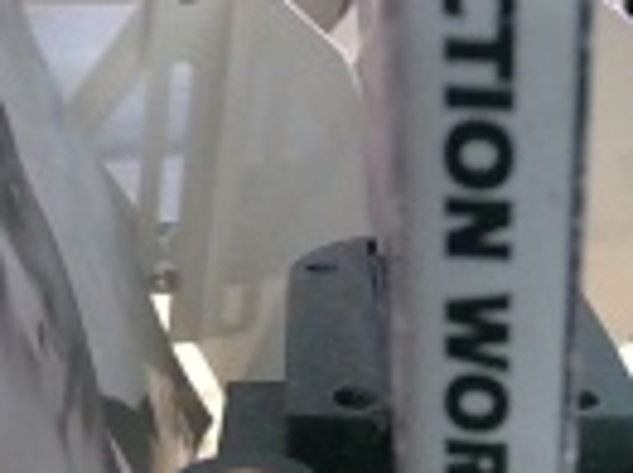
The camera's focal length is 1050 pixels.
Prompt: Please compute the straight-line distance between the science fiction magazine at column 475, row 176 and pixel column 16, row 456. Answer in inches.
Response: 6.0

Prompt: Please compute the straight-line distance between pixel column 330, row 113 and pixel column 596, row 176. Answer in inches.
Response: 4.8

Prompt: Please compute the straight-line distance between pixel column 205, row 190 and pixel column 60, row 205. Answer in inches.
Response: 2.7

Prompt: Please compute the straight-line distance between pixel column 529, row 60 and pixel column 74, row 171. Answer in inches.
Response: 9.2

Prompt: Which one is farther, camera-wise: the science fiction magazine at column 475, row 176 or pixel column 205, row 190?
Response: pixel column 205, row 190

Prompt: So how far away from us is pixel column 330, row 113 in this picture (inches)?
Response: 9.6

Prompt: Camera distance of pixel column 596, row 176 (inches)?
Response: 13.1

